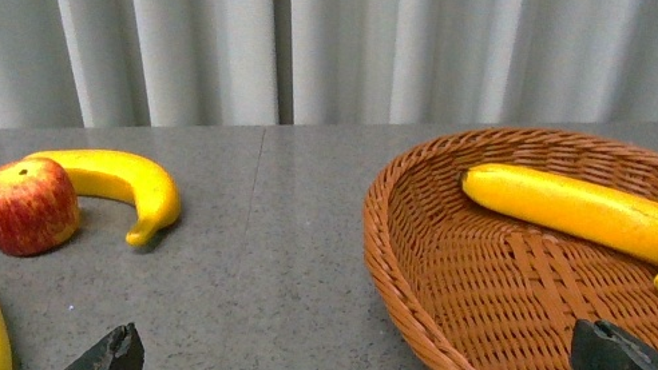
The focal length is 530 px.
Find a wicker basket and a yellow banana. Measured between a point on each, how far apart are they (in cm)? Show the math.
Wicker basket: pixel (486, 290), depth ~ 33.7 cm
Yellow banana: pixel (649, 230), depth ~ 34.0 cm
Difference across the image ~ 11.3 cm
Depth difference = 34.0 - 33.7 = 0.3 cm
Straight-line distance = sqrt(difference across the image**2 + depth difference**2) = sqrt(11.3**2 + 0.3**2) = 11.3 cm
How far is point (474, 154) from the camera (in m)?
0.415
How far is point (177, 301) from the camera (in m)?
0.350
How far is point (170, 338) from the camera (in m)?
0.320
